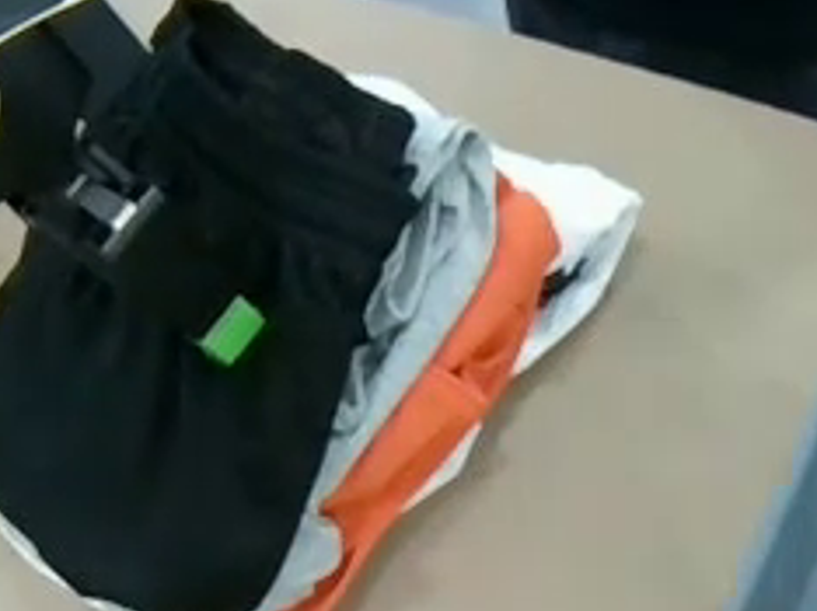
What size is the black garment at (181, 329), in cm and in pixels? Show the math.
Real size ≈ 22.3 cm
Endpoints: (69, 580), (304, 58)
Apparent size = √((304 - 69)² + (580 - 58)²) = 572 px
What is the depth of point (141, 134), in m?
0.49
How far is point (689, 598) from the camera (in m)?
0.54
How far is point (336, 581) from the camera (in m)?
0.52
